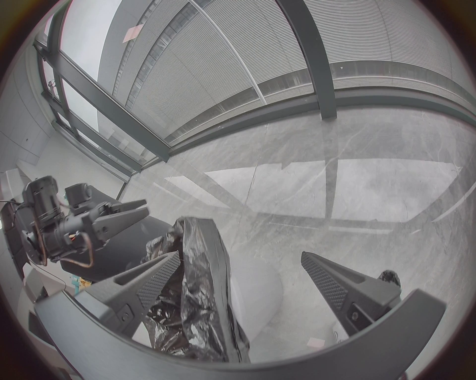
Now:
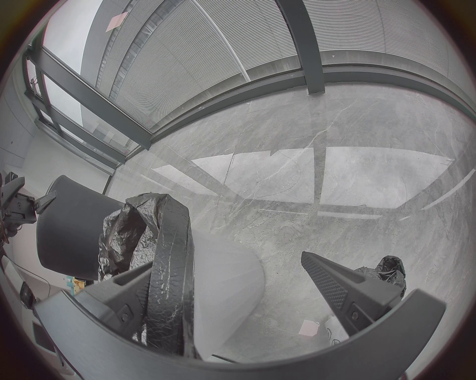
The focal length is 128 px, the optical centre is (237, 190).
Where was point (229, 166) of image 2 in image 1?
[249, 187]
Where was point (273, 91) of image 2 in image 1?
[289, 115]
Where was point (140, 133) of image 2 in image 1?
[158, 145]
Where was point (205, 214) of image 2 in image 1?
[227, 230]
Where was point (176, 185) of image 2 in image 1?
[197, 200]
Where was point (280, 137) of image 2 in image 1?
[296, 163]
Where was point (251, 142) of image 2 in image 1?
[269, 165]
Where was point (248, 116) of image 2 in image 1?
[266, 139]
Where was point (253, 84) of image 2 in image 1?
[270, 107]
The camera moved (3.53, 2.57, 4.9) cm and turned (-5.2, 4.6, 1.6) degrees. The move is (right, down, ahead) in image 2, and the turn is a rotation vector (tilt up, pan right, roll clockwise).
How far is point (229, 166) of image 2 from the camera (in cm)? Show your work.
Match in image 1: (249, 187)
Lens distortion: small
Corrected for the turn = (249, 187) rotated by (5.2, -4.6, -1.6) degrees = (238, 175)
Parallax in x = 238 - 229 = 9 px, too small to triangulate
Depth by eye ~ 43.1 cm
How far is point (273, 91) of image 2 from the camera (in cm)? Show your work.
Match in image 1: (289, 115)
Lens distortion: too large to triangulate
Depth by eye ~ 48.7 cm
